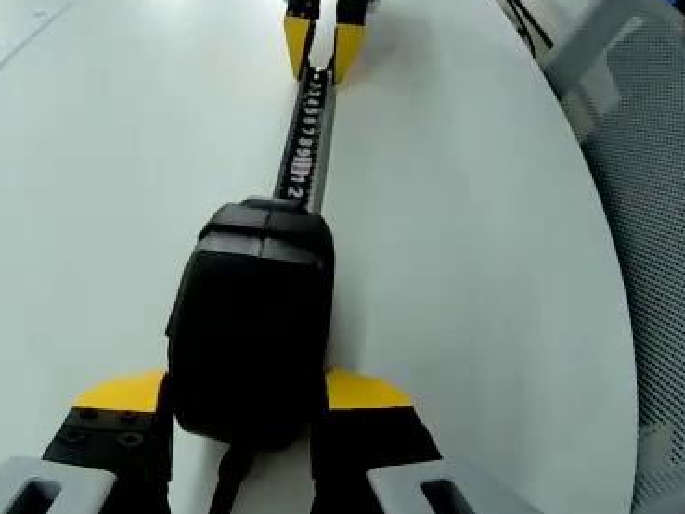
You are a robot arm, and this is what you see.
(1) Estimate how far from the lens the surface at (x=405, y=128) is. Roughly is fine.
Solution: 27cm.
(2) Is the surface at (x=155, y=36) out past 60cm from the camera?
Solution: No.
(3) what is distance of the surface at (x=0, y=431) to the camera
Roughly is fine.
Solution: 13cm.
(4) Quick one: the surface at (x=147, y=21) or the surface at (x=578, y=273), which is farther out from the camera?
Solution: The surface at (x=147, y=21).
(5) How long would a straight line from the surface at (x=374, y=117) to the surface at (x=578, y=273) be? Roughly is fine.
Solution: 19cm.
